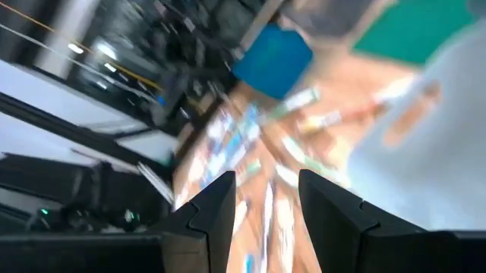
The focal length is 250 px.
Q1. Is the teal bin more than 7.1 inches in width? Return a boolean.
A1. False

Q2. Given the toothbrush @ <285, 221> and the teal bin, return the one closer to the camera.
A2. The toothbrush

